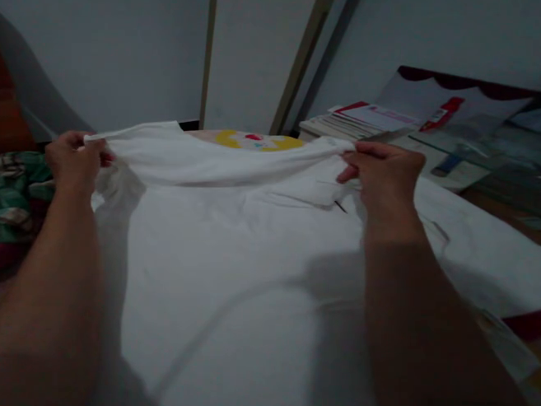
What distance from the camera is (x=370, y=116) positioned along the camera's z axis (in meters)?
0.960

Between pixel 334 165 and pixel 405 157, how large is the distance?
0.084 metres

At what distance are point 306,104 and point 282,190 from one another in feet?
4.057

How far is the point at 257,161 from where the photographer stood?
1.280 feet

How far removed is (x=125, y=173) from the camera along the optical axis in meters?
0.381

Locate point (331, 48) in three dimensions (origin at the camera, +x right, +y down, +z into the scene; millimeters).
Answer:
(292, -975, 1218)

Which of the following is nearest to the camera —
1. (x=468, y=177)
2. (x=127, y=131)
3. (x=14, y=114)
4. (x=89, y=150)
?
(x=89, y=150)

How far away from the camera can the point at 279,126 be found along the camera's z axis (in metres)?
1.280

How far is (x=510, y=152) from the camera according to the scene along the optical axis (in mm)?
787

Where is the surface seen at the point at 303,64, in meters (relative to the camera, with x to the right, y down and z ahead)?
(0.142, -0.772, 1.058)

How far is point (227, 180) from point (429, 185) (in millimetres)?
342

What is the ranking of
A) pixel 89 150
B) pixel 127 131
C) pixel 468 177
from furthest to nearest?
pixel 468 177, pixel 127 131, pixel 89 150

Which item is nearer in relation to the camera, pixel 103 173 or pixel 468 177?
pixel 103 173

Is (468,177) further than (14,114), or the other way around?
(468,177)

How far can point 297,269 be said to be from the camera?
366 millimetres

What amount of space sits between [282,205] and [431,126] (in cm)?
96.8

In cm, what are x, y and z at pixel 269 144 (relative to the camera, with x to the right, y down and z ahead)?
(-0.2, -19.0, 63.7)

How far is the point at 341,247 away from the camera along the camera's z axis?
404 millimetres

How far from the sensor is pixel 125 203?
378 mm

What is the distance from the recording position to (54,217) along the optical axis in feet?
0.806

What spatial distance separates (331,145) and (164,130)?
24.4 cm

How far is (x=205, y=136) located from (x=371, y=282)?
0.543 m
